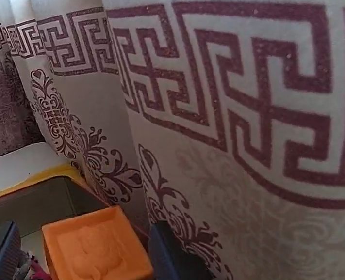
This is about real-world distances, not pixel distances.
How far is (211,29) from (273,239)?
0.213ft

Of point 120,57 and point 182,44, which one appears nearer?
point 182,44

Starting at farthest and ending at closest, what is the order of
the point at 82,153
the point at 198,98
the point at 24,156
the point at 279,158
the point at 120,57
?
the point at 24,156, the point at 82,153, the point at 120,57, the point at 198,98, the point at 279,158

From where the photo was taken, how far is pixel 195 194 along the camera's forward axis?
5.13 inches

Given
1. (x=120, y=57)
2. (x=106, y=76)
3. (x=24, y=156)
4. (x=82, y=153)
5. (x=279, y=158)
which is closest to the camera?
(x=279, y=158)

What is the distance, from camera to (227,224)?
0.387 feet

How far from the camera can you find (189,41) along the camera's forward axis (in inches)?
3.42

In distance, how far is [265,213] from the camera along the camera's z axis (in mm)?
88

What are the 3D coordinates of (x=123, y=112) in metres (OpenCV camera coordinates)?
(-0.037, -0.021, 0.224)

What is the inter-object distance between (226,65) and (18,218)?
28.7 cm

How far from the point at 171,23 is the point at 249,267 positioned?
93 millimetres

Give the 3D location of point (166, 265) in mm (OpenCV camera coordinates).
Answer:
(0, 42, 94)

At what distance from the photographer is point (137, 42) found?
10.7cm

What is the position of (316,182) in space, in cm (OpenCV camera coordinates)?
(3.8, 1.0, 7.0)

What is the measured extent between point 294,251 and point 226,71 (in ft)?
0.188

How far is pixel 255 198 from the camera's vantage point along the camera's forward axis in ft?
0.297

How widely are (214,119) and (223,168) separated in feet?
0.062

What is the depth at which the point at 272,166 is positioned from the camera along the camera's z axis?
0.077 m

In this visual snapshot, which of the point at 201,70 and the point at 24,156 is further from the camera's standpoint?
the point at 24,156

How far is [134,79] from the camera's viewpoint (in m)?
0.124

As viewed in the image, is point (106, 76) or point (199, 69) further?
point (106, 76)

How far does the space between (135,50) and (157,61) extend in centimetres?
1.3

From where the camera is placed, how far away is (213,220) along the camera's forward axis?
0.129 m
